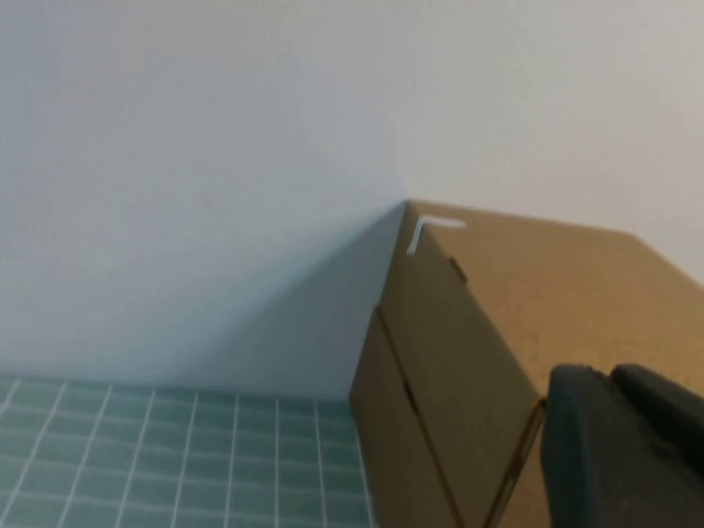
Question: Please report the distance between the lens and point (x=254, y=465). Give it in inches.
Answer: 28.6 inches.

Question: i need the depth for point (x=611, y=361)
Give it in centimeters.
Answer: 49.5 centimeters.

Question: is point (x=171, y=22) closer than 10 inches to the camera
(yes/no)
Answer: No.

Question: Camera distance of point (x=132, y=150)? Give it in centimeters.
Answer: 66.6 centimeters.

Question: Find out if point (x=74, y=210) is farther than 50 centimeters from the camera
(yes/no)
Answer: Yes.

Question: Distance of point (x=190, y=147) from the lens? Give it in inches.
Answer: 26.5 inches.

